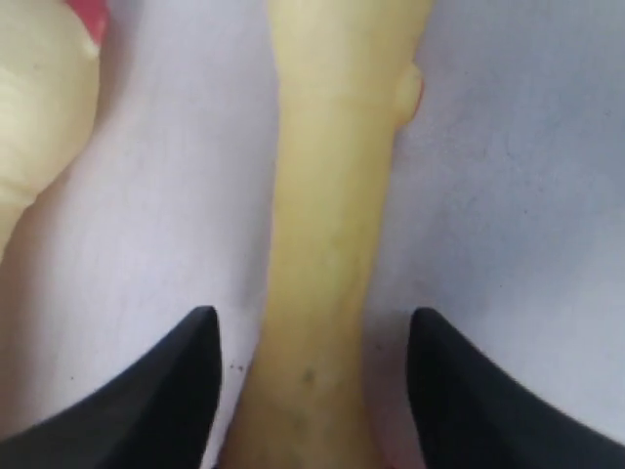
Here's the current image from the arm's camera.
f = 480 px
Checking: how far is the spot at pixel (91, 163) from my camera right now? 14.9 centimeters.
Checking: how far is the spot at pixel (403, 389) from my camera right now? 13.3 centimeters.
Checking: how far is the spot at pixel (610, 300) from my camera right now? 12.9 centimeters.
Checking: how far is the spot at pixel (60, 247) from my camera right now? 14.8 centimeters.
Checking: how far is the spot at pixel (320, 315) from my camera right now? 9.4 centimeters.
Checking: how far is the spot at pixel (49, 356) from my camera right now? 14.5 centimeters.
